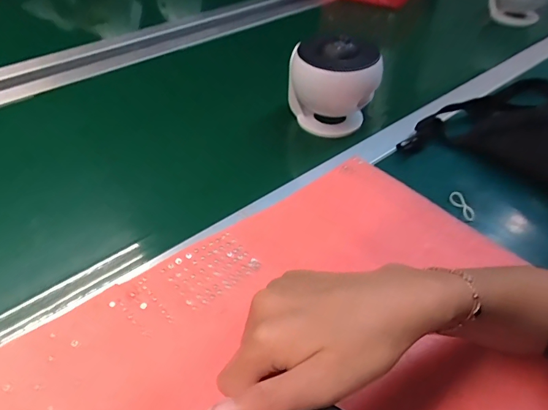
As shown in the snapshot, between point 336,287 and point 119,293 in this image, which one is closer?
point 336,287

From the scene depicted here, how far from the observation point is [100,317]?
350 millimetres

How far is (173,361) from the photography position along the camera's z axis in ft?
1.076

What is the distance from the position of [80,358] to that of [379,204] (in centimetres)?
32.4

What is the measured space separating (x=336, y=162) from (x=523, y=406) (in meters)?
0.313

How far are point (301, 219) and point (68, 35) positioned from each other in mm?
1105

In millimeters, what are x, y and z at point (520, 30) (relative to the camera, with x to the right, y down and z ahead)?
(505, -357, 832)

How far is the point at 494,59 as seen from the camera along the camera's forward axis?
1038 mm

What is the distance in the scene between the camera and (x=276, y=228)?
0.428 meters

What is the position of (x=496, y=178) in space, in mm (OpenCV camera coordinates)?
(264, -32, 483)

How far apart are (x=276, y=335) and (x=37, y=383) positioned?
0.738ft

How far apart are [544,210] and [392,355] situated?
37.1 centimetres

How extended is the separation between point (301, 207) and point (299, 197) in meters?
0.017

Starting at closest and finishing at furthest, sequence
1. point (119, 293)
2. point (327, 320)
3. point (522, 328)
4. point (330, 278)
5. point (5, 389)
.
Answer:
point (327, 320) < point (330, 278) < point (522, 328) < point (5, 389) < point (119, 293)

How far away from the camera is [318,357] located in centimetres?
19.3

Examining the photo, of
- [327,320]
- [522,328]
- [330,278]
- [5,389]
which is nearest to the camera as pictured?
[327,320]

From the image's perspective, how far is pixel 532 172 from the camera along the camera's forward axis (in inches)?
18.53

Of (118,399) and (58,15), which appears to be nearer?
(118,399)

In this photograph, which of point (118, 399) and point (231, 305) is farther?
point (231, 305)

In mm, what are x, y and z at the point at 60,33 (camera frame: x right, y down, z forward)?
(-636, -512, 1210)

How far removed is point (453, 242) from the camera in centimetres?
41.3

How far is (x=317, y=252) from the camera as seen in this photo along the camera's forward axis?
1.372 feet

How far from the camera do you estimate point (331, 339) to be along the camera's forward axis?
0.650 ft
